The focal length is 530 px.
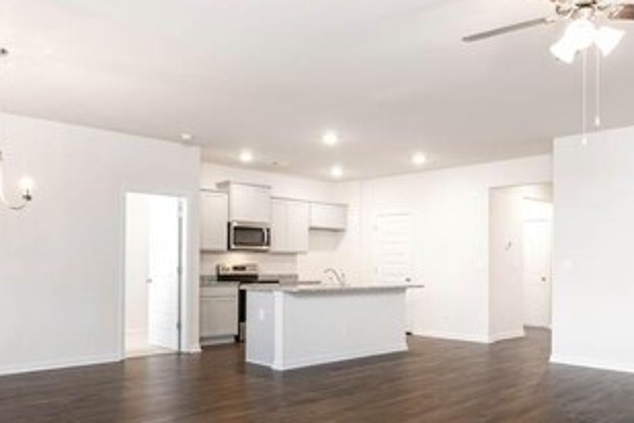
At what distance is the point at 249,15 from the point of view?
3.55 m

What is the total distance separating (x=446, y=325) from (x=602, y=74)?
5.29 metres

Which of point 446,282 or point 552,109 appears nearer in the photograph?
point 552,109

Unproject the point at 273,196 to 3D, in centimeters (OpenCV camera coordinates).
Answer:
(-74, -22, 953)

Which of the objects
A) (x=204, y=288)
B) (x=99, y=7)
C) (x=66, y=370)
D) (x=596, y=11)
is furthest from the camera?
(x=204, y=288)

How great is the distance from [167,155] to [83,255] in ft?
5.71

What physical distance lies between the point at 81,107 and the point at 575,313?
20.5 feet

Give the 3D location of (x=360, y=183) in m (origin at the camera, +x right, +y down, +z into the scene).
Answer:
(0.88, -0.49, 10.42)

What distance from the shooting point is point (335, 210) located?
10339 millimetres

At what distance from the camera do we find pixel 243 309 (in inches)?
353

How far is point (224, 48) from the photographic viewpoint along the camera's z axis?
4077mm

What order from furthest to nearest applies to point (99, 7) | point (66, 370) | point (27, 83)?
point (66, 370) → point (27, 83) → point (99, 7)

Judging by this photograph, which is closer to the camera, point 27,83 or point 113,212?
point 27,83

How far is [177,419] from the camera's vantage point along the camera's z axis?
416 cm

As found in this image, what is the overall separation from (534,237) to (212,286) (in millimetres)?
6287

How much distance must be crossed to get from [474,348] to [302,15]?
5.80m

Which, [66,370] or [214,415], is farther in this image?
[66,370]

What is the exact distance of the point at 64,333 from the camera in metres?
6.32

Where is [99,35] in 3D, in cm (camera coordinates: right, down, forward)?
(-152, -121, 394)

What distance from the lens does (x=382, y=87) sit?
4871 millimetres

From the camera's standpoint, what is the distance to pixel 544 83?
15.5 feet

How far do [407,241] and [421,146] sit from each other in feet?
8.75

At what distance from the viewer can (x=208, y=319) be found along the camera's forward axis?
8378mm
